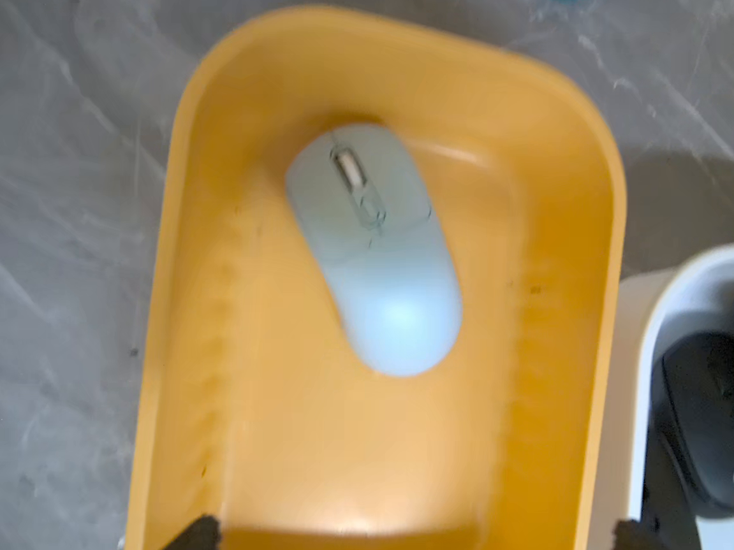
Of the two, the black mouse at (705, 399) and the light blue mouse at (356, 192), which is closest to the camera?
The light blue mouse.
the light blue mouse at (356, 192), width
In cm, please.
Around 5.3 cm.
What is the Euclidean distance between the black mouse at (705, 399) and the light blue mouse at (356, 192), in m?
Around 0.203 m.
